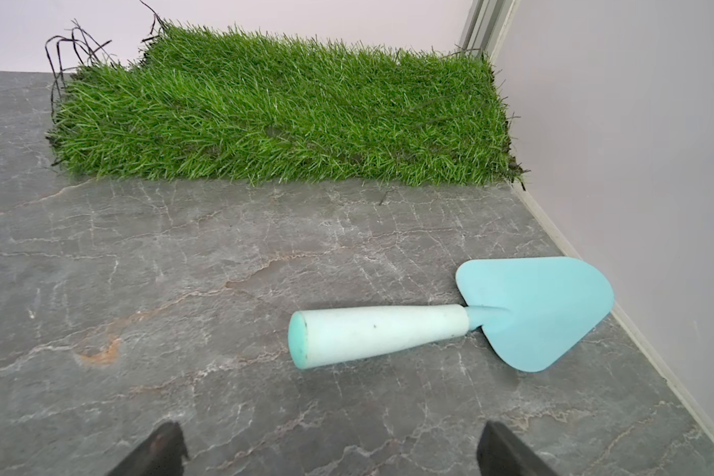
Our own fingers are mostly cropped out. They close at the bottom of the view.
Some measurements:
Looking through the camera, the trowel is about 7.5 inches away.
For the fingers to line up with the trowel, the hand should shift 2.5 inches right.
